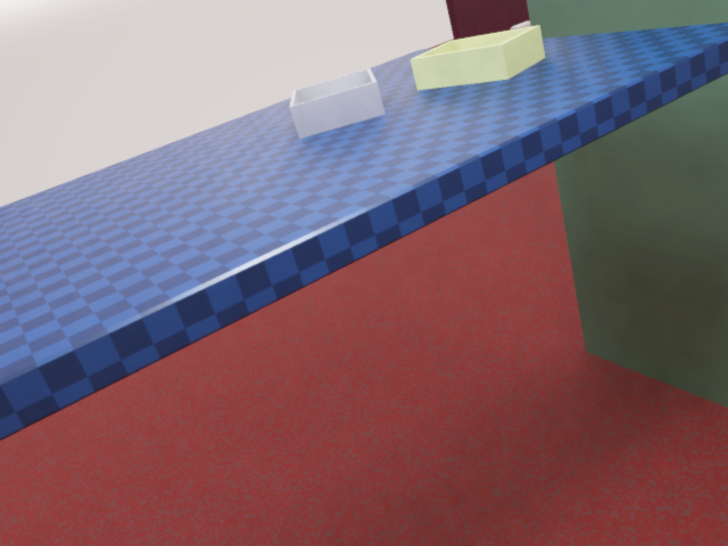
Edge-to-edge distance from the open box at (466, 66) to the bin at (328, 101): 4 centimeters
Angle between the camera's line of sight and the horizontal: 23°
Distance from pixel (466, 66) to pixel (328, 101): 14 centimeters
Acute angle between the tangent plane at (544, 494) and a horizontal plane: 0°
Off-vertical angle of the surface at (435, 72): 0°
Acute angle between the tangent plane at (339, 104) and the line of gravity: 0°
